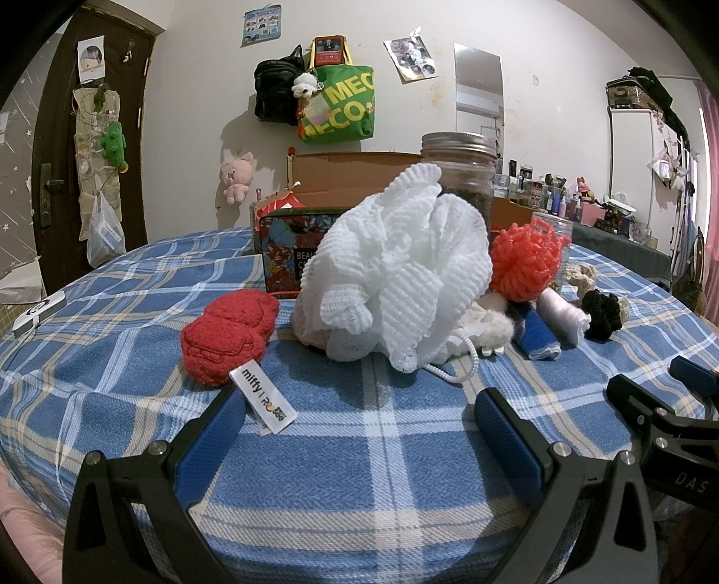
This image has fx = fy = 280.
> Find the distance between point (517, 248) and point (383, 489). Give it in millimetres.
about 147 millimetres
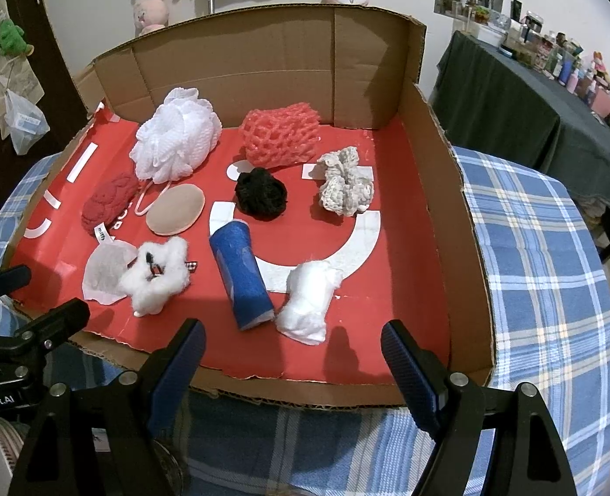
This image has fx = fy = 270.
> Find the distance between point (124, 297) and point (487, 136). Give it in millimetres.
about 905 millimetres
